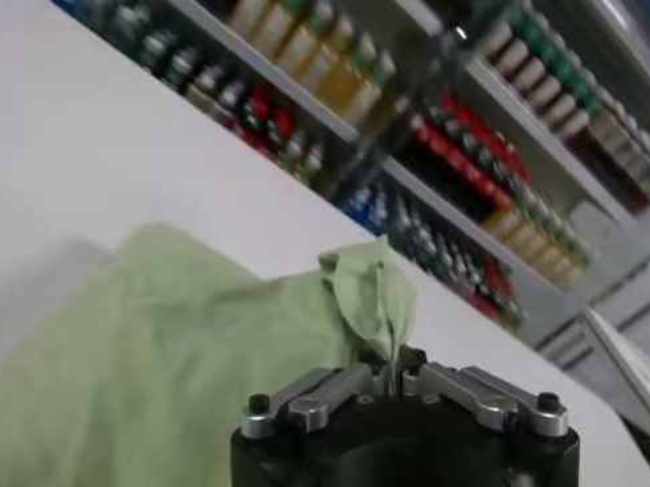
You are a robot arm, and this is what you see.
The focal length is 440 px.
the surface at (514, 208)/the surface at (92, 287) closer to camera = The surface at (92, 287)
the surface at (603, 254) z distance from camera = 1.50 m
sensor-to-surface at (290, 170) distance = 1.32 m
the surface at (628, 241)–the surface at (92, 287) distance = 1.69 m
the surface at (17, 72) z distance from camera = 0.36 m
